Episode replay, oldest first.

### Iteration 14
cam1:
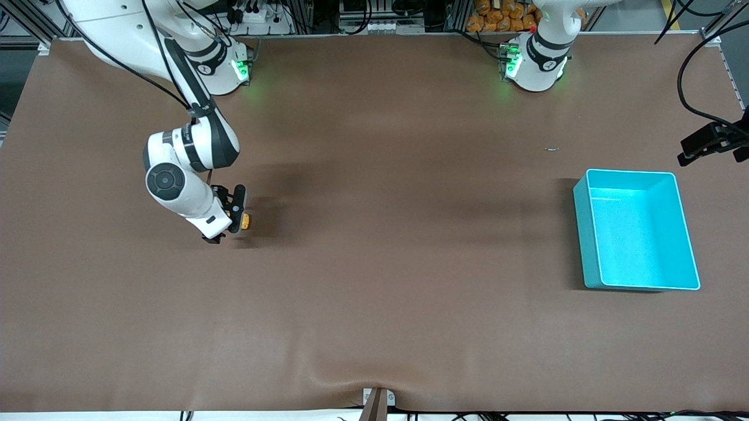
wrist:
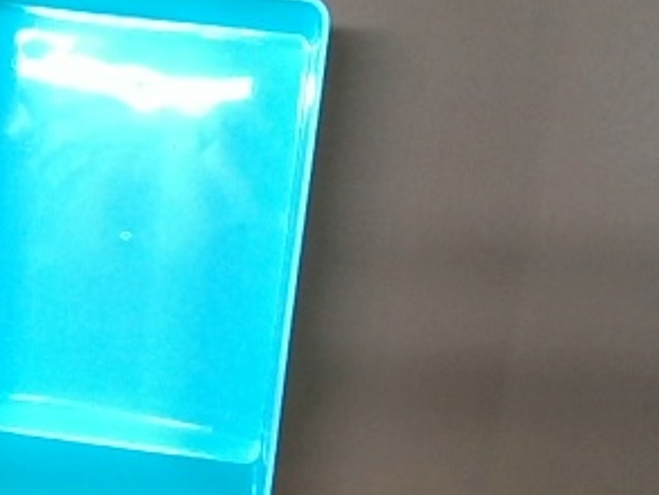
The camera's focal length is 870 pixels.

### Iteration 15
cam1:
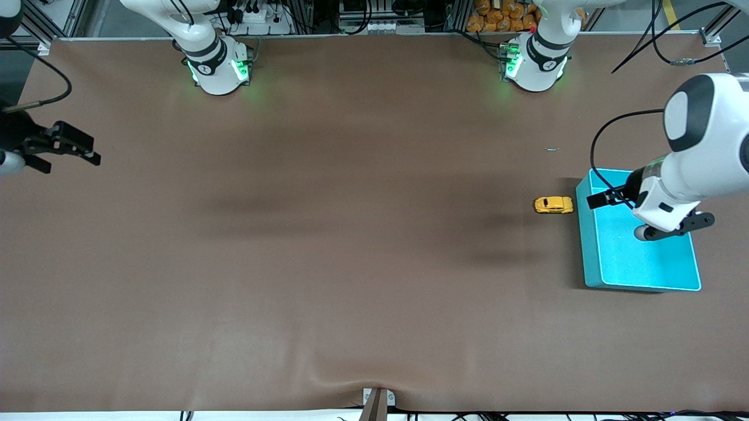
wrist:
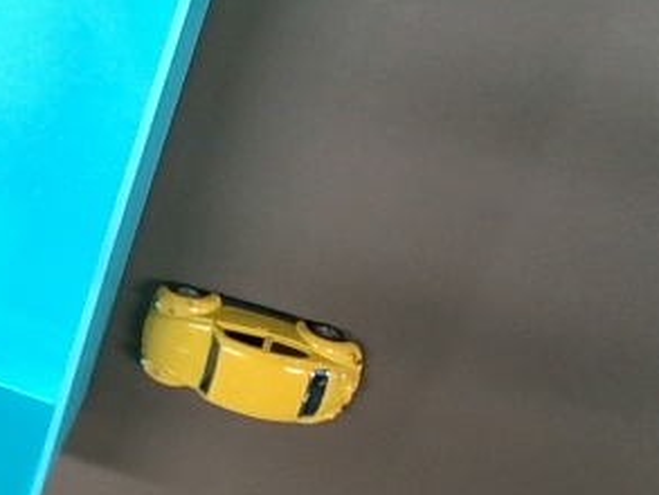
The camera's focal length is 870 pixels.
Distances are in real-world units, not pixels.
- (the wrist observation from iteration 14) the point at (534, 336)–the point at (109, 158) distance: 12.4 inches
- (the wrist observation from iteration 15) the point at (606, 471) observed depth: 17.5 inches
